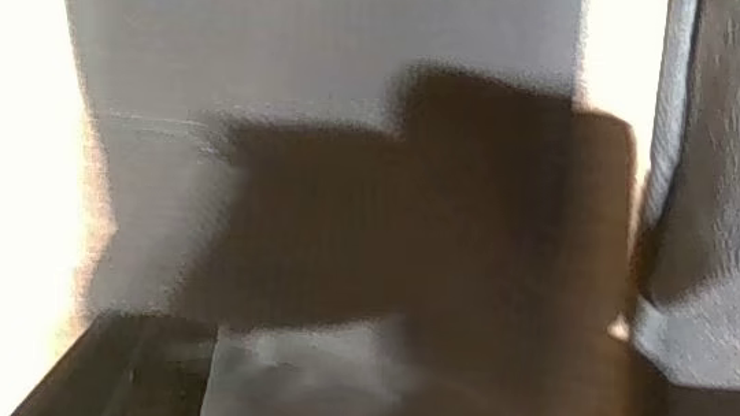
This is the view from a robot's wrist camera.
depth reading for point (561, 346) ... 6.9 inches
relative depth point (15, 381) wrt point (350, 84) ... 2.1 inches
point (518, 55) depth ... 6.5 inches
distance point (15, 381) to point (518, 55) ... 5.7 inches
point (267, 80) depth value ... 6.8 inches
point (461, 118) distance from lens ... 6.7 inches
